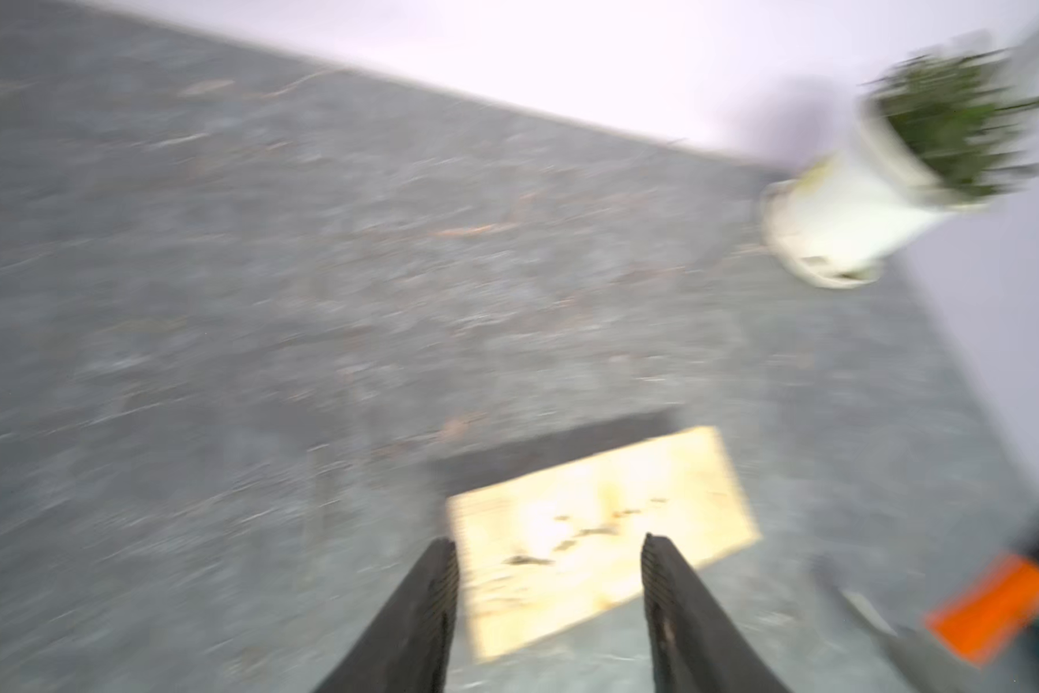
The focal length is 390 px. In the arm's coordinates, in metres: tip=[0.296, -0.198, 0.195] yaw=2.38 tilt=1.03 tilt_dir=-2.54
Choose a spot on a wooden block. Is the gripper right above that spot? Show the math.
Wooden block: pixel (550, 530)
Going straight down, the gripper lands at: (447, 576)
Gap right in the image: about 0.054 m
Gap up in the image: about 0.022 m
Image right, in the arm's axes = (cos(yaw), sin(yaw)) = (cos(2.38), sin(2.38)) = (-0.724, 0.690)
Image up, in the arm's axes = (-sin(yaw), cos(yaw)) = (-0.690, -0.724)
Move = gap right * image right + gap up * image up = 0.054 * (-0.724, 0.690) + 0.022 * (-0.690, -0.724) = (-0.054, 0.021) m
Goal = tip + move = (0.296, -0.198) + (-0.054, 0.021) = (0.242, -0.177) m
Length of the move = sqrt((-0.054)^2 + 0.021^2) = 0.058 m
Lined up (within 0.02 m)? 0.058 >= 0.02, so no
